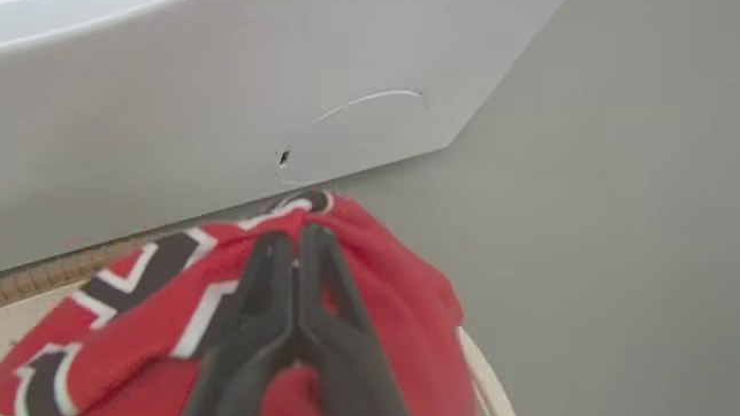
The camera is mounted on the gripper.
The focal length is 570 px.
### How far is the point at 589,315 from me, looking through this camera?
47.7 cm

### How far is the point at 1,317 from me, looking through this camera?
24.1 cm

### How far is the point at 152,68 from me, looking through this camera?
24.0 cm

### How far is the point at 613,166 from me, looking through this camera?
55.0 cm

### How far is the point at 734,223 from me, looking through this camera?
55.3 cm

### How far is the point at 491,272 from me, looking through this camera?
47.1 cm

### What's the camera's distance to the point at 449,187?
49.7 cm

